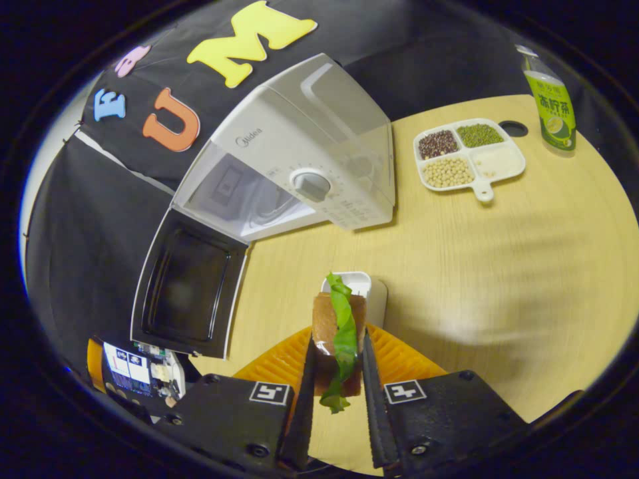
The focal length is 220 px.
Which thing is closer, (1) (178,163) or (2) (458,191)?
(2) (458,191)

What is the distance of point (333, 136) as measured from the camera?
19.2 centimetres

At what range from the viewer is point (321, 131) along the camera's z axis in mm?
179

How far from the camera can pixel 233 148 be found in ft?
0.633

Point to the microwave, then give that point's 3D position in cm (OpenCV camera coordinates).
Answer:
(303,172), at (-1.7, -7.7, 20.7)

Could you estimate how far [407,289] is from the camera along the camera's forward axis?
0.230 meters

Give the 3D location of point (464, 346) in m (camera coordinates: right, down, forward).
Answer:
(0.143, 0.121, 0.152)

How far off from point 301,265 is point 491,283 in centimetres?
29.5

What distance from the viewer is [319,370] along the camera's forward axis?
0.102 m

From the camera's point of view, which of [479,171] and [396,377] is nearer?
[396,377]

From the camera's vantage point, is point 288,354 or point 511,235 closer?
point 288,354

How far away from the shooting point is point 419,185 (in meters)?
0.285

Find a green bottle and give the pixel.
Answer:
(548, 100)

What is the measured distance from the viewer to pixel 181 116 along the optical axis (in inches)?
22.03

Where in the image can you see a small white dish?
[366, 290]

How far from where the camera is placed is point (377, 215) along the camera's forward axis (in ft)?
0.848

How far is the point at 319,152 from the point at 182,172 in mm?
1037

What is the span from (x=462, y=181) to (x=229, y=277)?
0.509m

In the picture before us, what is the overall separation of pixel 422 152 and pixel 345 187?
0.641ft

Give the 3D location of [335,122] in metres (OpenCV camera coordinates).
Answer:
(0.016, -0.144, 0.201)
